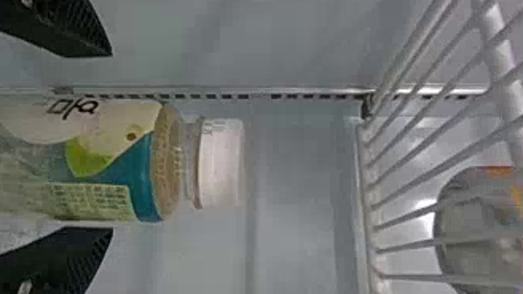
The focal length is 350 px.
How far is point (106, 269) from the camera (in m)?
0.296
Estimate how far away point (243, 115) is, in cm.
32.1
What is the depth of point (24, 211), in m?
0.143
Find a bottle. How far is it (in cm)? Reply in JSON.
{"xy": [83, 158], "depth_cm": 13.0}
